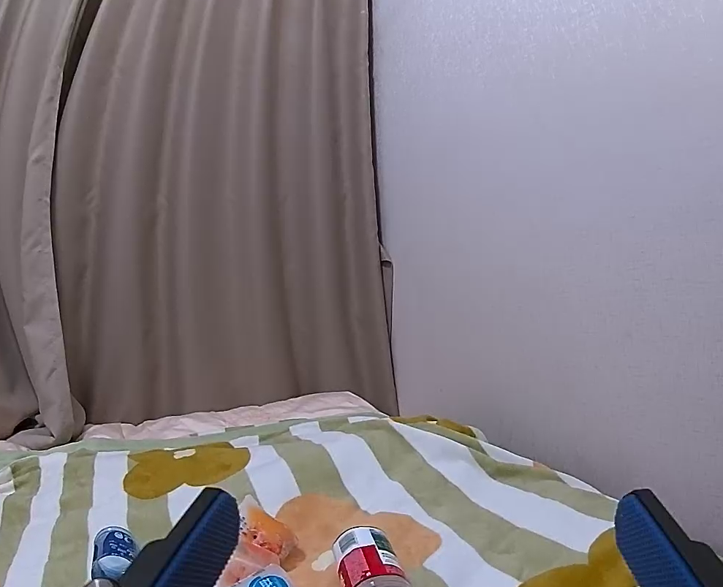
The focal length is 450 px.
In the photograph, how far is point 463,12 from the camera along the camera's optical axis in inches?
38.43

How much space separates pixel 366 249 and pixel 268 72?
0.67 metres

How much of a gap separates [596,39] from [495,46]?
287mm

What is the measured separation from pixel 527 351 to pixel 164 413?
96.0 cm

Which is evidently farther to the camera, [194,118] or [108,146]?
[194,118]

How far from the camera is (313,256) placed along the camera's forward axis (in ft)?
4.35

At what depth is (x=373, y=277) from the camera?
1338 millimetres

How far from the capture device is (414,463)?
640 mm

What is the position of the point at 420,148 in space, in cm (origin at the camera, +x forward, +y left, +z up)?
(117.4, -15.0, 39.9)

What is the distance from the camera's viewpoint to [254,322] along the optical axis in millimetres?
1248

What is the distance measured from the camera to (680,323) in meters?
0.54

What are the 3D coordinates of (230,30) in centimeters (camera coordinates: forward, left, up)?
(125.0, 45.1, 87.2)

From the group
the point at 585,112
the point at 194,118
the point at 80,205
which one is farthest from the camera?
the point at 194,118

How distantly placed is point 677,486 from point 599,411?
0.645 feet

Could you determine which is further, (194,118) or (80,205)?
(194,118)

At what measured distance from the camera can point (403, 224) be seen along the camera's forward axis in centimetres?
126.1

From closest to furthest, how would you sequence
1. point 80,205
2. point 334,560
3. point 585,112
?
point 334,560 < point 585,112 < point 80,205

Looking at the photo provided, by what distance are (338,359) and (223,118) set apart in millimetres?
813

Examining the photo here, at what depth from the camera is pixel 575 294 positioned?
0.74 m

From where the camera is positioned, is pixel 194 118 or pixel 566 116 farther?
pixel 194 118

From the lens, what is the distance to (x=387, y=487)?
1.943 feet

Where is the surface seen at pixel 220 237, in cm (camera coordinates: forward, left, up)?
(122.1, 39.9, 16.6)

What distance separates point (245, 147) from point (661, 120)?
1071 mm
